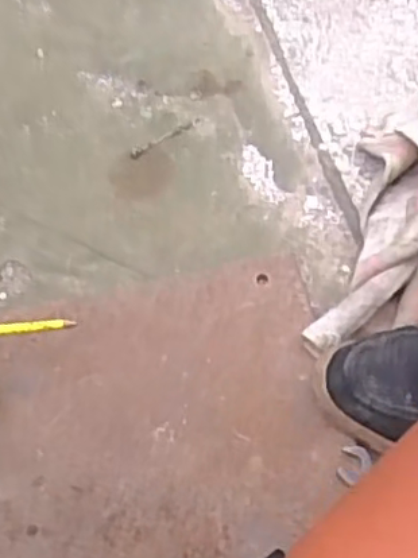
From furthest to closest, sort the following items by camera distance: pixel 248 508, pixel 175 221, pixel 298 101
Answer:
pixel 298 101 → pixel 175 221 → pixel 248 508

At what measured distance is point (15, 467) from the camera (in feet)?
2.046

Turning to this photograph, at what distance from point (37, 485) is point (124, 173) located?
300 mm

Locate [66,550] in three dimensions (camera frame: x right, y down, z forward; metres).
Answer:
(-0.106, 0.203, 0.595)

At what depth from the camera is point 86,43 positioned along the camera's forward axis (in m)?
0.833

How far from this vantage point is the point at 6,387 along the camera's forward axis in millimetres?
653

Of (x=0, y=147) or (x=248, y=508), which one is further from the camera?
(x=0, y=147)

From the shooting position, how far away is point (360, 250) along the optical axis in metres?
0.724

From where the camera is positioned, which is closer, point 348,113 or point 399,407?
point 399,407

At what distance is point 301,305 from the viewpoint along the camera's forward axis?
67.8 centimetres

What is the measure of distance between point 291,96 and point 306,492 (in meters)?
0.403

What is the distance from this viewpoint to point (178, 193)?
743mm

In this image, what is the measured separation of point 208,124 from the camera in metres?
0.793

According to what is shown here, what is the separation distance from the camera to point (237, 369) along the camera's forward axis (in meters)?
0.661

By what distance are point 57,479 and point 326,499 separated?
20.6cm

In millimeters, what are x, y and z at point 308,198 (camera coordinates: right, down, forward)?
(92, -75, 753)

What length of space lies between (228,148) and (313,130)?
0.095 m

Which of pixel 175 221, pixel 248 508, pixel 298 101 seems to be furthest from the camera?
pixel 298 101

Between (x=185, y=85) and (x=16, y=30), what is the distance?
198mm

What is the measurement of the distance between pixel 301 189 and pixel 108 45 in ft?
0.866

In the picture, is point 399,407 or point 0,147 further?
point 0,147

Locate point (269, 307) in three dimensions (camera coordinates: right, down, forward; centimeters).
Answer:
(5.0, 2.4, 68.1)

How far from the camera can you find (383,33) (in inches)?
34.04
